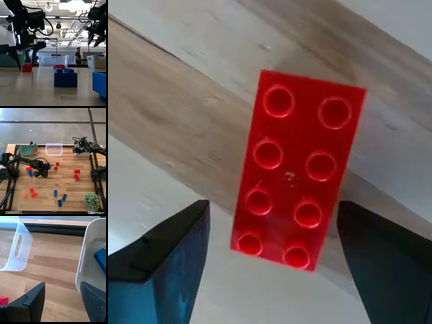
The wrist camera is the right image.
How far sideways must you move the gripper to be aligned with the oblong red block at column 298, row 171 in centimetres? Digits only. Positive means right.

0.4

image from the wrist: is it up or down to get on the oblong red block at column 298, row 171

up

